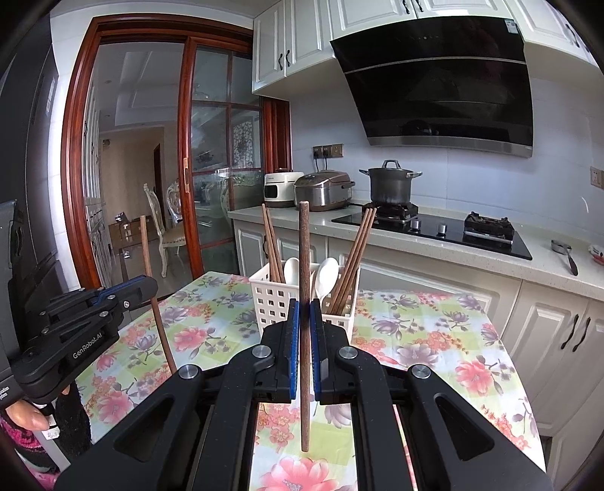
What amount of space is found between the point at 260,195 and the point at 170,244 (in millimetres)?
1357

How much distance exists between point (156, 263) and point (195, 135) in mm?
2383

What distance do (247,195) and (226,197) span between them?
181mm

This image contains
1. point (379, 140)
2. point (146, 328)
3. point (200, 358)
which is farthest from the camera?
point (379, 140)

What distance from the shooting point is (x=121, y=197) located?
166.89 inches

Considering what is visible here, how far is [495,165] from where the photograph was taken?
803 millimetres

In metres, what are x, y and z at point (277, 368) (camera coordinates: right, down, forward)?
(-0.009, 0.042, 0.074)

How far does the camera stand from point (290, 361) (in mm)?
77

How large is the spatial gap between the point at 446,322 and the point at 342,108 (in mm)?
1416

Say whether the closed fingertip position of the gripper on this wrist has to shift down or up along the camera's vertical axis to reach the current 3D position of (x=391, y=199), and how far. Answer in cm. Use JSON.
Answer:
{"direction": "up", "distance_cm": 24.9}

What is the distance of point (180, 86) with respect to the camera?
109.8 centimetres

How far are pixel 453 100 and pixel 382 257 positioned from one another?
2.600ft

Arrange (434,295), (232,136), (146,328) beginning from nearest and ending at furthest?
(146,328) < (434,295) < (232,136)

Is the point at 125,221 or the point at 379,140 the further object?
the point at 125,221

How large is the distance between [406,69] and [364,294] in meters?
0.986

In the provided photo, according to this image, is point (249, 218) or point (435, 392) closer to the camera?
point (435, 392)

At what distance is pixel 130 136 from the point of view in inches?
147.70

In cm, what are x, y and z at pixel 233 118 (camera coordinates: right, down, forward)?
(-51.4, -96.6, 147.4)

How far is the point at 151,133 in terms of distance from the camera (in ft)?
13.243

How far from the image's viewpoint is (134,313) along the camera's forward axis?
1.664m

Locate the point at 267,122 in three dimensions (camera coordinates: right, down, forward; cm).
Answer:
(-28.7, -99.9, 163.3)

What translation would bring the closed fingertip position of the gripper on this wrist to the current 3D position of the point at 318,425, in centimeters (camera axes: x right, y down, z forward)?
(1.8, 19.1, 11.0)

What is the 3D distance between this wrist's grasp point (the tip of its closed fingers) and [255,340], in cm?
33.0

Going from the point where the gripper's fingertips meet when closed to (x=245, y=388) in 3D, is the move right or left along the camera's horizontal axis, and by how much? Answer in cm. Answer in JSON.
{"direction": "left", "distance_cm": 1.9}

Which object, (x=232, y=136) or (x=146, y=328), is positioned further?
(x=232, y=136)

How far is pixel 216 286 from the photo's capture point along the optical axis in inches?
24.93

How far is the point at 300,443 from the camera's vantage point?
210 millimetres
